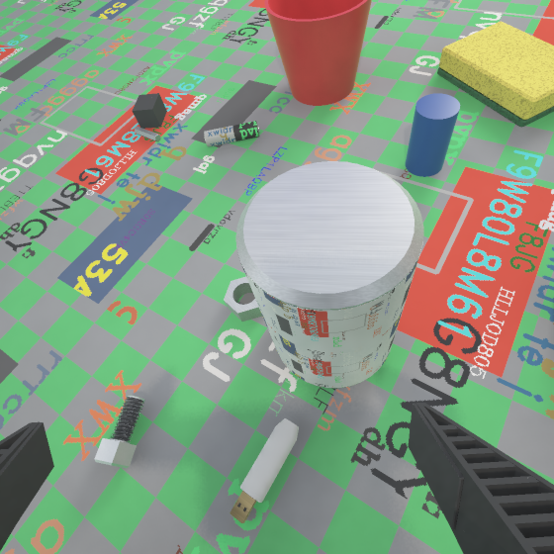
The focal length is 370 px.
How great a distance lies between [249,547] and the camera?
185 mm

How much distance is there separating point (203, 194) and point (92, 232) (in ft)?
0.33

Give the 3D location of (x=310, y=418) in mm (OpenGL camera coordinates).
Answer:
(19, -81, -212)

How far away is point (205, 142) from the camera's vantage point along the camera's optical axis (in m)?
0.36

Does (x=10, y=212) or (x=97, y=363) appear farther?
(x=10, y=212)

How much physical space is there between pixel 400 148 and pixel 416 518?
26.6cm

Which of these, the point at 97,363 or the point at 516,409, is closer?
the point at 516,409

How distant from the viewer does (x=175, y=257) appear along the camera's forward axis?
289 mm

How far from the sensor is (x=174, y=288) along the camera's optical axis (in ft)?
0.90

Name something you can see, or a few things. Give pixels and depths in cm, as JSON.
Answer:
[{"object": "battery", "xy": [231, 134], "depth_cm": 34.1}, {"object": "nut", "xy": [235, 295], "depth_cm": 25.4}, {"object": "bolt", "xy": [120, 443], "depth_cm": 20.2}, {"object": "plug", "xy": [265, 469], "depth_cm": 19.2}, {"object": "can", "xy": [330, 266], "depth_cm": 13.4}, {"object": "cup", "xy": [320, 46], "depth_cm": 30.5}]

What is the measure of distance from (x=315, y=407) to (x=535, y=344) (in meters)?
0.13

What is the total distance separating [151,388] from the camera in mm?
236

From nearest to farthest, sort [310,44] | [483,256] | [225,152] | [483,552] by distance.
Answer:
1. [483,552]
2. [483,256]
3. [310,44]
4. [225,152]

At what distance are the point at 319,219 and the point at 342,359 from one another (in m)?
0.07

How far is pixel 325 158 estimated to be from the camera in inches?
12.67

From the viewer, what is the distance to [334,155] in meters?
0.32

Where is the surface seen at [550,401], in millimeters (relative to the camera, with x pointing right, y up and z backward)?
(146, -66, -199)

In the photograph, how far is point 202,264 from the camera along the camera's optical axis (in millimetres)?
281
